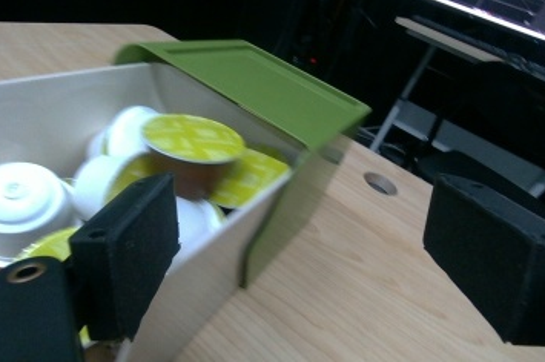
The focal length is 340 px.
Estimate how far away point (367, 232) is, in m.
0.35
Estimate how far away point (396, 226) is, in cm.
38.4
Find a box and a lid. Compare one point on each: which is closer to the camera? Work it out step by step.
Box: pixel (28, 120), depth: about 17.9 cm
Lid: pixel (272, 89), depth: about 24.2 cm
Comparison: 17.9 < 24.2
Closer to the camera: box
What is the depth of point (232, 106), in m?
0.20
